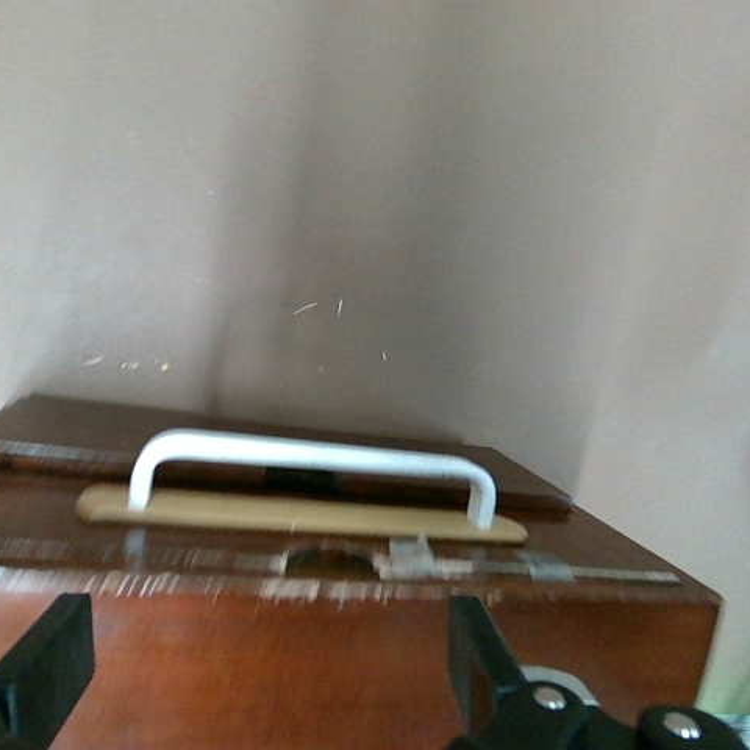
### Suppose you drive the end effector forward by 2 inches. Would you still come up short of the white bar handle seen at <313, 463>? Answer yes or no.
yes

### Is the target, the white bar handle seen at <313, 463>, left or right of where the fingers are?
From what I can see, right.

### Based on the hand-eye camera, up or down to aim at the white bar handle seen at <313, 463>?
Up, toward the white bar handle seen at <313, 463>.

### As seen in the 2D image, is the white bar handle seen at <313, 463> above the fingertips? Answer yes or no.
Yes.

